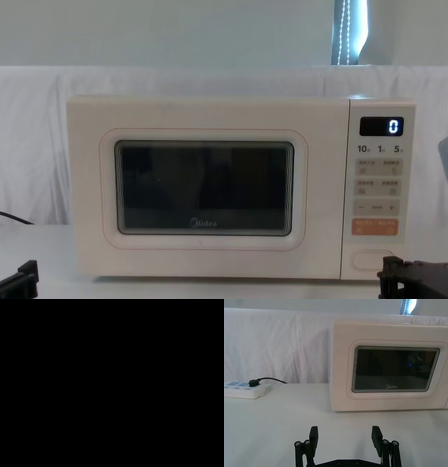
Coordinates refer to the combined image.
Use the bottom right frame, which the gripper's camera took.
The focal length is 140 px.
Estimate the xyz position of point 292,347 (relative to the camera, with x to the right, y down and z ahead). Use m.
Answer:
(-0.197, -0.156, 0.614)

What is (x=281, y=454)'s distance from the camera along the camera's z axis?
10.55 inches

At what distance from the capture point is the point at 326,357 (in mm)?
649

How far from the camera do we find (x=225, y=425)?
1.118 ft

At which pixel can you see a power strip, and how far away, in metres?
(243, 390), 0.467 metres

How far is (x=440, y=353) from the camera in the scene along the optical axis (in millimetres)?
360

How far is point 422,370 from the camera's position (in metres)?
0.380

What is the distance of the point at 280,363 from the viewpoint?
2.076ft

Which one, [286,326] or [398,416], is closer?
[398,416]

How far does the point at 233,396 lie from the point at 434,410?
0.669 m

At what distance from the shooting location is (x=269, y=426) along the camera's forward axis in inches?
13.61

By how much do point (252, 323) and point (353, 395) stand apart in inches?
19.93

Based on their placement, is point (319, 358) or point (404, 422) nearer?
point (404, 422)

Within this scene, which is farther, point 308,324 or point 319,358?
point 319,358

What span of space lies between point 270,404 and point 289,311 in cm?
38.8

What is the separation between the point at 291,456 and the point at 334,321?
291 millimetres

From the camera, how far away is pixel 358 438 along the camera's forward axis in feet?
1.031

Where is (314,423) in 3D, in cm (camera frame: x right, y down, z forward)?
(-5.9, 10.6, 36.0)
